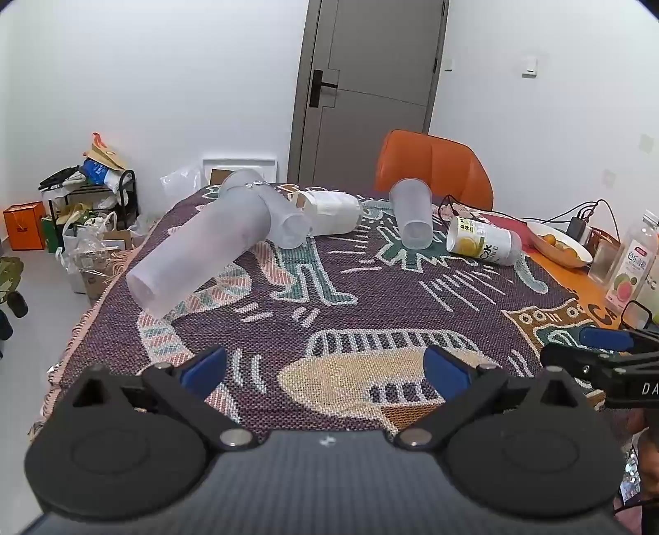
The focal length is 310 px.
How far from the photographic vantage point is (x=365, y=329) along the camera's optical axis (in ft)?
1.006

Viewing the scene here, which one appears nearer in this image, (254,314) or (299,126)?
(254,314)

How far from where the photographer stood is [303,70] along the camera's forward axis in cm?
146.7

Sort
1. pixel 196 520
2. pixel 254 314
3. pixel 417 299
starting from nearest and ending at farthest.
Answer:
1. pixel 196 520
2. pixel 254 314
3. pixel 417 299

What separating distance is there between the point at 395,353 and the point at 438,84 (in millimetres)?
1946

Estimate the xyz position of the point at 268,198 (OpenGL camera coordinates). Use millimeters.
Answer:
(-81, 106, -410)

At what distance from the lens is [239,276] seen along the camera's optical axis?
0.349m

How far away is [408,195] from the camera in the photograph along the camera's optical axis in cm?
52.1

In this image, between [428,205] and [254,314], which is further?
[428,205]

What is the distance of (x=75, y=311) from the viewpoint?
45.29 inches

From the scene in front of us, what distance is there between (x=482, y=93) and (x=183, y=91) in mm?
1644

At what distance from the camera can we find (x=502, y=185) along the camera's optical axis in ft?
3.953

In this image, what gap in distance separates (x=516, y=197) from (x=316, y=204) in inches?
44.28

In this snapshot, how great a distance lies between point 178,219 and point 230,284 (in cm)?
21.5

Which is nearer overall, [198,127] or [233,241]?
[233,241]

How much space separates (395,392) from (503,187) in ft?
4.324

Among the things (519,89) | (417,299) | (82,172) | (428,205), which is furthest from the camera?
(82,172)

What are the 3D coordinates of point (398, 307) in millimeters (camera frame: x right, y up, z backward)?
(81, -38, -344)

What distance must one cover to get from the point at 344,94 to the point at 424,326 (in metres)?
1.690

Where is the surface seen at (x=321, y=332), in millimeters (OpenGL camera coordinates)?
(-6, -56, -294)

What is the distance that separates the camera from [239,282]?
34.0 centimetres

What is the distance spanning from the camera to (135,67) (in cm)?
122.3

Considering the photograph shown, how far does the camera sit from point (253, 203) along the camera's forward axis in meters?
0.353
